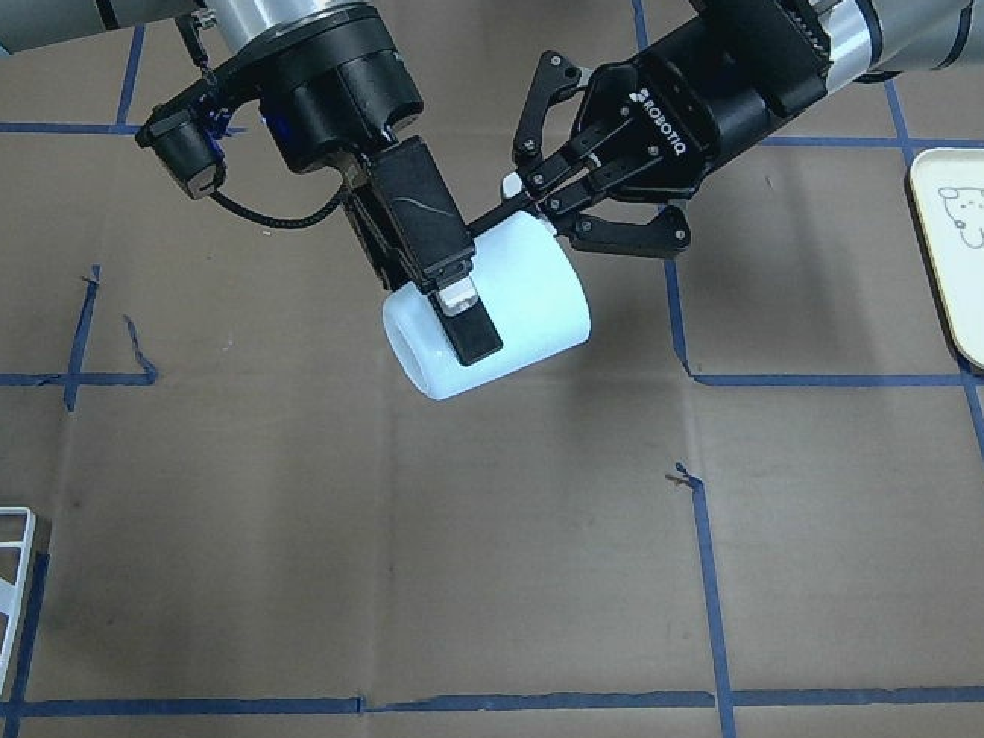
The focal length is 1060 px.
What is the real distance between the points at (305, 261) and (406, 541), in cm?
25.2
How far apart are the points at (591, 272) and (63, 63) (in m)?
0.529
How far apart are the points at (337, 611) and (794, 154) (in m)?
0.570
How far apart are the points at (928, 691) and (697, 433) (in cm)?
23.8
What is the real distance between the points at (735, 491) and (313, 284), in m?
0.380
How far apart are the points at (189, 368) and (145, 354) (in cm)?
3.7
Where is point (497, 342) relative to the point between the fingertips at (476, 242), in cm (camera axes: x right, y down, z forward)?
1.0, 4.6, -5.2
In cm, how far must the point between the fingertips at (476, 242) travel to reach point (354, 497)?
33.8
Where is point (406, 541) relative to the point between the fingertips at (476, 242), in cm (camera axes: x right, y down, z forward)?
-5.2, 22.8, 24.4
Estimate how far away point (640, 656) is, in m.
0.756
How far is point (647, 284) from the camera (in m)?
0.908
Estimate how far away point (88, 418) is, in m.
0.826
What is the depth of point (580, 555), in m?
0.793
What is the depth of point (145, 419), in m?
0.830
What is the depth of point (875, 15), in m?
0.544
